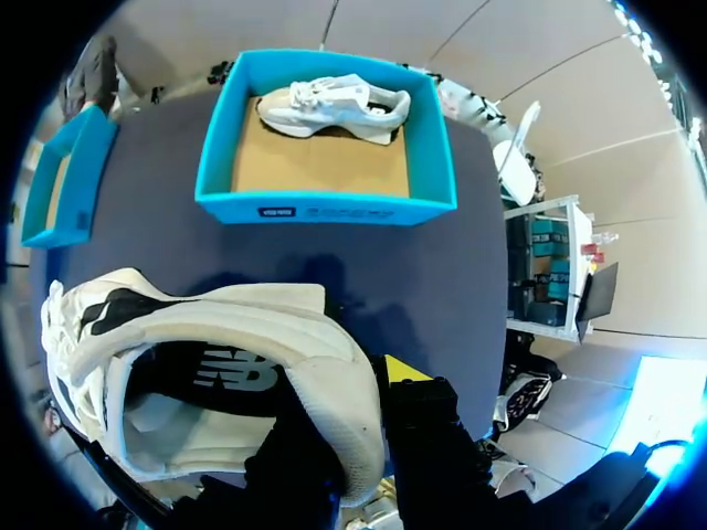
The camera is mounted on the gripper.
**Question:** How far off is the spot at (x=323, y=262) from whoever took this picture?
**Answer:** 16.1 in

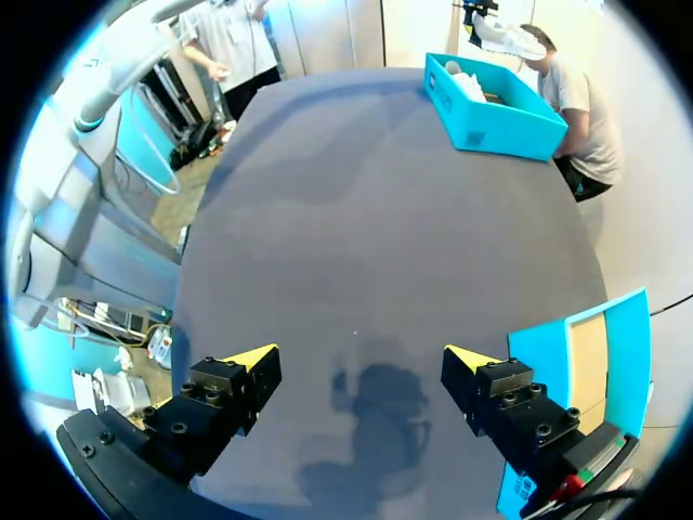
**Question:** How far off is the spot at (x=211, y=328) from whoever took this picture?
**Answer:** 13.6 in

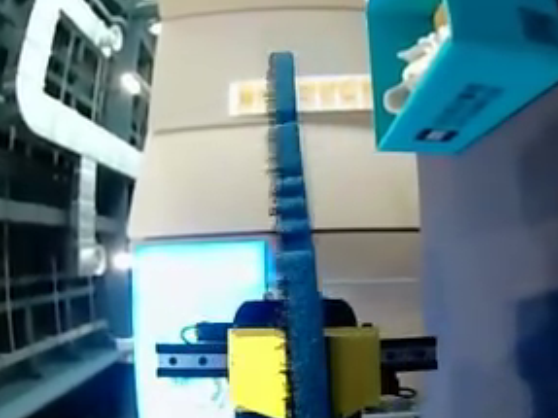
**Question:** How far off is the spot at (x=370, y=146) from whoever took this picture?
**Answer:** 84.4 in

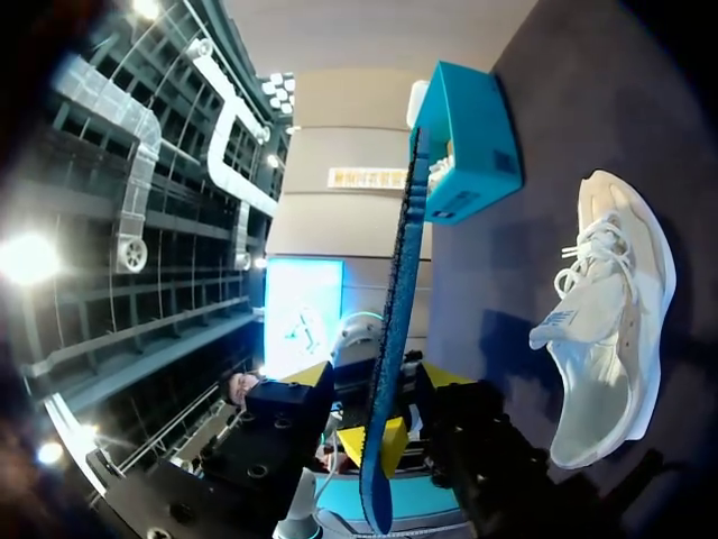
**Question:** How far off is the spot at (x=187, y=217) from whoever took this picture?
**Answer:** 163.5 in

